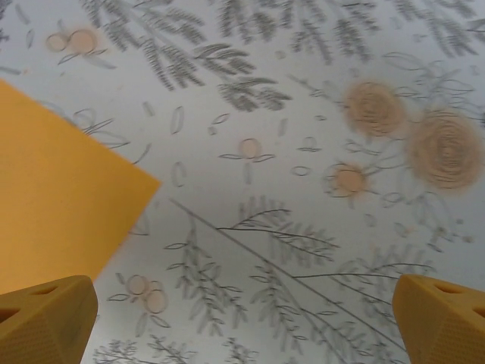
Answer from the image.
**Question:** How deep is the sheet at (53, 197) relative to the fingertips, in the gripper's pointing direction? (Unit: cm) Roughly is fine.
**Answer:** 4 cm

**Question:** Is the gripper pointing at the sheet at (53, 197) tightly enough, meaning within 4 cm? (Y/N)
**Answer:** N

